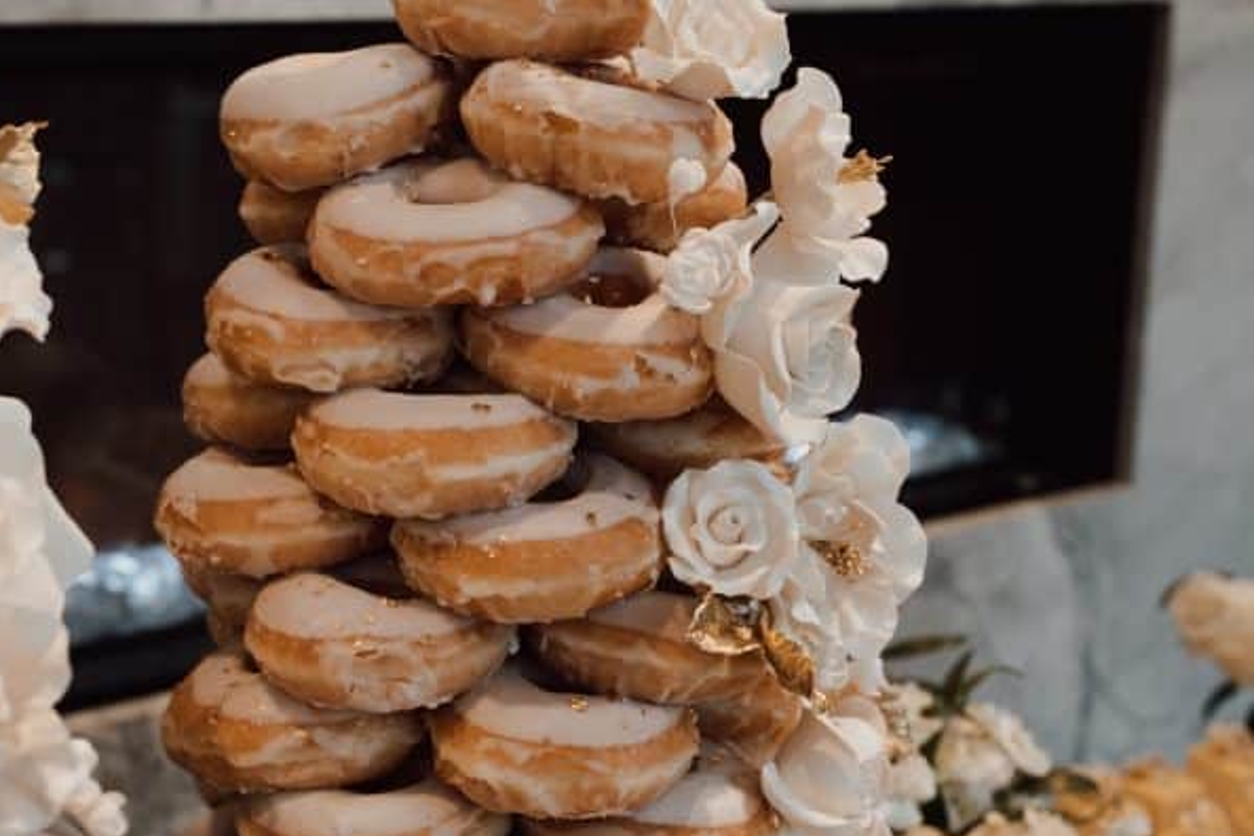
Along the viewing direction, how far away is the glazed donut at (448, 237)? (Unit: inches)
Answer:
33.1 inches.
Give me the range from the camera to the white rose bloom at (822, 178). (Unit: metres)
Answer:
0.856 metres.
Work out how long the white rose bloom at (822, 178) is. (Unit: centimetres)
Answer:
6.6 centimetres.
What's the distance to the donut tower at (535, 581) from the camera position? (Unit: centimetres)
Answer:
84.7 centimetres.
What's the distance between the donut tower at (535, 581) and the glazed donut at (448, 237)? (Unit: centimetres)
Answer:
10.8 centimetres.
